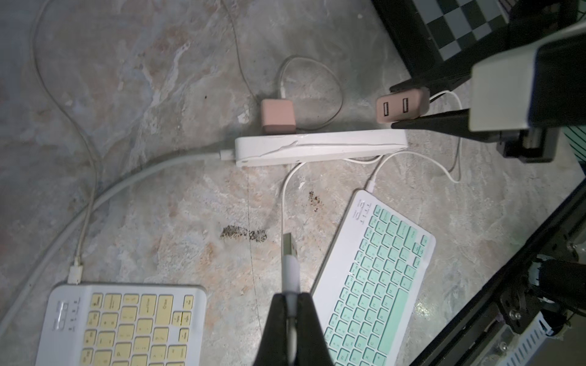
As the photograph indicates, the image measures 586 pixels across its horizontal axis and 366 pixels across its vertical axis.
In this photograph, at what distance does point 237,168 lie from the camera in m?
0.260

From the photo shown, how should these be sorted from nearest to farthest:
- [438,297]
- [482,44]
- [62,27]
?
[482,44] → [62,27] → [438,297]

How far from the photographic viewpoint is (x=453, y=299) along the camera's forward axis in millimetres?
316

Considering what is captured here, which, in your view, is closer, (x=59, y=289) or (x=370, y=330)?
(x=59, y=289)

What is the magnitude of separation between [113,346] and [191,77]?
29.7 cm

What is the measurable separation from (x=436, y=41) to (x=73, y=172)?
0.494 m

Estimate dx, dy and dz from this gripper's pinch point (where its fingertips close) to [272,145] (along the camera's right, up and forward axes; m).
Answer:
(-0.019, 0.095, 0.144)

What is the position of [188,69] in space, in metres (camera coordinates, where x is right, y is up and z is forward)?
(-0.127, 0.137, 0.258)

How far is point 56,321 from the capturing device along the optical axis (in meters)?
0.207

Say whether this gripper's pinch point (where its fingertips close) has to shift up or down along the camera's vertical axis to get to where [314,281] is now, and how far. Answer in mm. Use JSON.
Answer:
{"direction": "down", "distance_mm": 66}

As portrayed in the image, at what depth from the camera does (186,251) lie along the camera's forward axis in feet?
0.782

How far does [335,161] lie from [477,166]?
263 mm

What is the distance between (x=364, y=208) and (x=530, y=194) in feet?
1.141

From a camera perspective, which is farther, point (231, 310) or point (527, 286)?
point (527, 286)

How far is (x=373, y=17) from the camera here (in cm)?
33.0

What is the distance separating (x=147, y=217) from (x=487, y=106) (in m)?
0.299

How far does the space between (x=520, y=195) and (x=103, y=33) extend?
672mm

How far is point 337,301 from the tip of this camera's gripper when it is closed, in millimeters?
209

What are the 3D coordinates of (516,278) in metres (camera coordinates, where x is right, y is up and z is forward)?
(0.373, -0.140, 0.335)

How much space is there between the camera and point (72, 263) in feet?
0.703

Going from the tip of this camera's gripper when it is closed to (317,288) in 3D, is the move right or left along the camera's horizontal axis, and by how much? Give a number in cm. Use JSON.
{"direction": "right", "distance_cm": 3.6}

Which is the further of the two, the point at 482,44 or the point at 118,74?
the point at 118,74

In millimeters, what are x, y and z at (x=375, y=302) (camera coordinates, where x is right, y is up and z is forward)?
(119, -150, 282)

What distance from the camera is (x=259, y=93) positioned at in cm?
27.5

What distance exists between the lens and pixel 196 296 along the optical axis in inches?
9.21

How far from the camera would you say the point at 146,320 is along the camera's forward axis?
22.4cm

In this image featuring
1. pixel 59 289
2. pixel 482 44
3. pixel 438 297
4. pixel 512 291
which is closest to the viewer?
pixel 482 44
